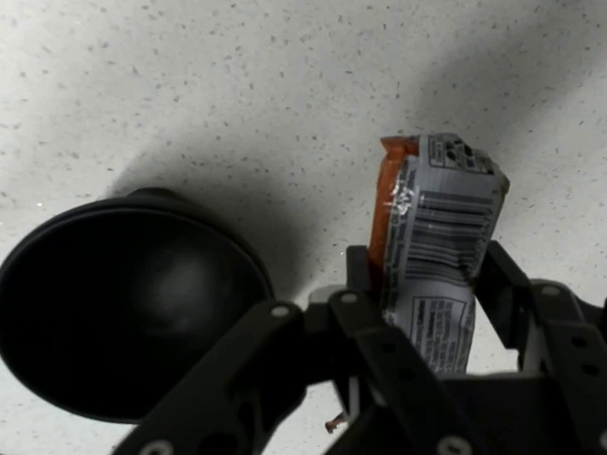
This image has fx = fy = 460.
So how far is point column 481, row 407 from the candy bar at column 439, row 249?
66 mm
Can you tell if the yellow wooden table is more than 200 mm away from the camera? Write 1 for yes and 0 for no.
no yellow wooden table in this image
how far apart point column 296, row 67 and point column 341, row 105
31 mm
